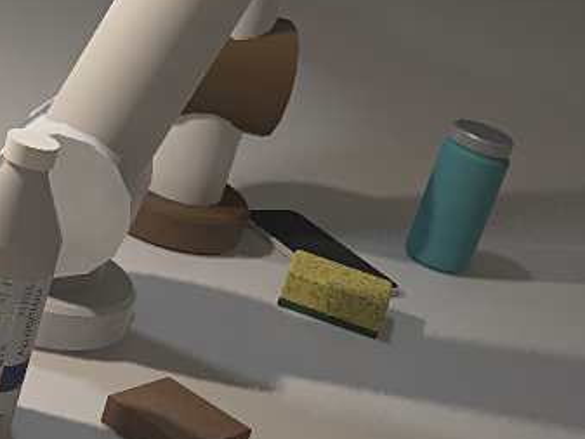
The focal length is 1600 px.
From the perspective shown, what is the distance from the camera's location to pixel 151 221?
1338 mm

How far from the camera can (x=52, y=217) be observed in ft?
3.082

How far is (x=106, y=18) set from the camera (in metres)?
1.081

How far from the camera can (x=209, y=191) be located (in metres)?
1.367

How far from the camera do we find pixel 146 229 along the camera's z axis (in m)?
1.341

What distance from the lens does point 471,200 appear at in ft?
4.858

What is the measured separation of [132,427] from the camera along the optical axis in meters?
1.023

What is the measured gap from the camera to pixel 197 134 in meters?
1.340
